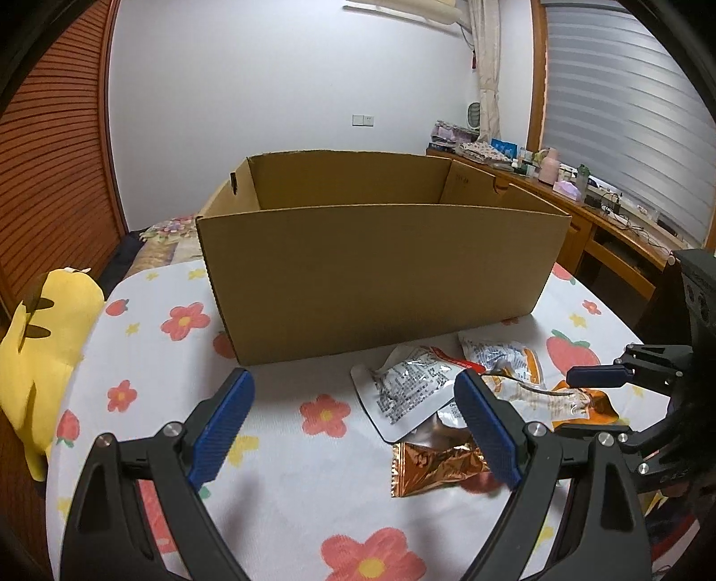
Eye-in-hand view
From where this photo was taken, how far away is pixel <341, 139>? Roughly 181.4 centimetres from the viewpoint.
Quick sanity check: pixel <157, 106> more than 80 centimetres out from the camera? yes
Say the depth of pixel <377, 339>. I'd say 21.8 centimetres.
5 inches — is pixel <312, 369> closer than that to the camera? no
